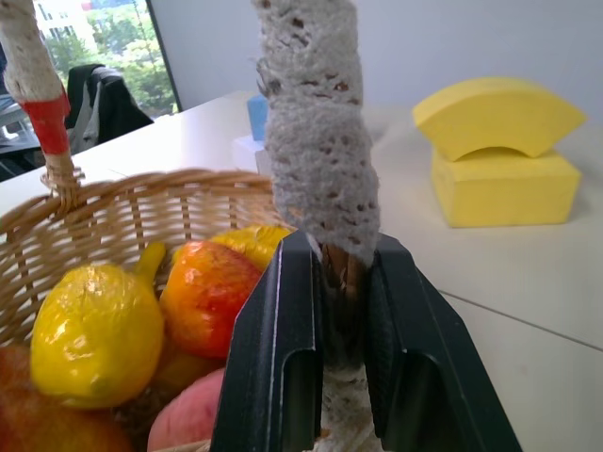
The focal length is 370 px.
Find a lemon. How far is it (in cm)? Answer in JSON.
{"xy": [97, 338], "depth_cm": 14.6}
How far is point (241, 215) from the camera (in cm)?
26.1
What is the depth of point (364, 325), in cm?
7.4
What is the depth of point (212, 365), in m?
0.181
